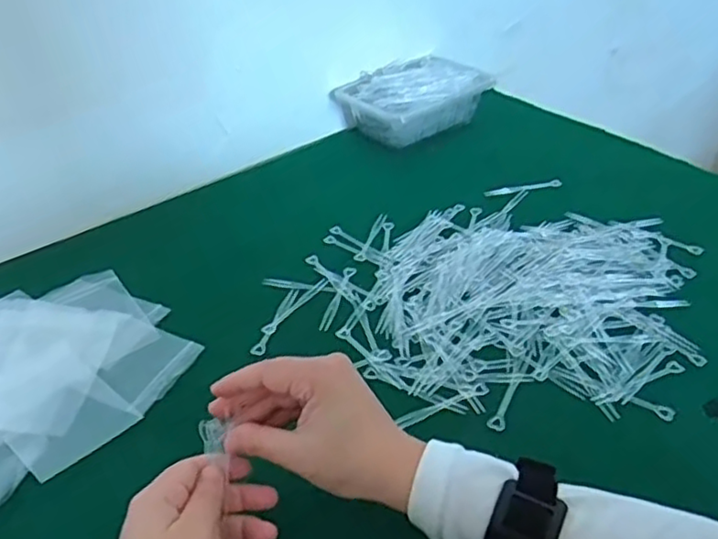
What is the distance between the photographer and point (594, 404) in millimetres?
480

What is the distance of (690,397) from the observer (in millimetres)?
475

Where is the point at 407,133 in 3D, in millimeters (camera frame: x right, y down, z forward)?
(58, -161, 780)

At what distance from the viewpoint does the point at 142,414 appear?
493 mm

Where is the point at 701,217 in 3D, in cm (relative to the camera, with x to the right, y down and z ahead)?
(39.2, -5.9, 76.1)

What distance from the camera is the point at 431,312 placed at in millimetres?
565

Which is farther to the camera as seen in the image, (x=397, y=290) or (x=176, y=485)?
(x=397, y=290)

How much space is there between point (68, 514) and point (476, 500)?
283mm

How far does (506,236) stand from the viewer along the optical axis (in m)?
0.63

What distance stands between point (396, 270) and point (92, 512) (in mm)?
320

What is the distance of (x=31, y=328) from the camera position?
547mm

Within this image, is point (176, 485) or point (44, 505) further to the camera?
point (44, 505)

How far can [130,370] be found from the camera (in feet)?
1.74

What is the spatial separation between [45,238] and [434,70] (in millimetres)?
504

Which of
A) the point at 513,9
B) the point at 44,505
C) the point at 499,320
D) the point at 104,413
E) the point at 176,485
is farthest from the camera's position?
the point at 513,9

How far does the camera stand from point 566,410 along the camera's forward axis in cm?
48.6

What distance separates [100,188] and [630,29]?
1.06 meters

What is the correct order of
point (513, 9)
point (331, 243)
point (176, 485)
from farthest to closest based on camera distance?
point (513, 9), point (331, 243), point (176, 485)

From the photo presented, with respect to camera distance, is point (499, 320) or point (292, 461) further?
point (499, 320)

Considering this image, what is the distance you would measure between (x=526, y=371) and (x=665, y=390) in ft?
0.32

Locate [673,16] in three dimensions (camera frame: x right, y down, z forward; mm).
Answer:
(610, -490, 1290)

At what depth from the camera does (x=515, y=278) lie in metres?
0.59

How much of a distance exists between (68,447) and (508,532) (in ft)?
1.02
